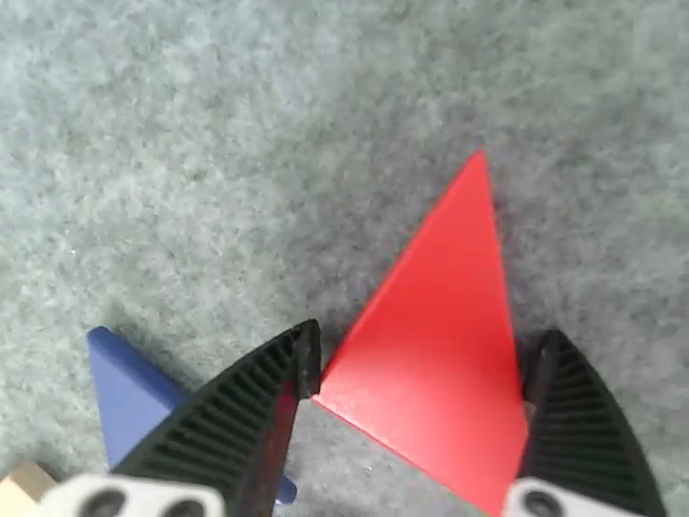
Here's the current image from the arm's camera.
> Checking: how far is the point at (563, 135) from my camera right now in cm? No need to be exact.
10
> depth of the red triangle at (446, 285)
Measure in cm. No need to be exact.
11
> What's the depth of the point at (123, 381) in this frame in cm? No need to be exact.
13
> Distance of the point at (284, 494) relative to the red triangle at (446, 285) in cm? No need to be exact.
8
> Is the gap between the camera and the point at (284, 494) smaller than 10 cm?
No
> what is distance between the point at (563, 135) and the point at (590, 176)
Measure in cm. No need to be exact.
1
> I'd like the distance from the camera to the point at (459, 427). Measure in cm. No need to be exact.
12
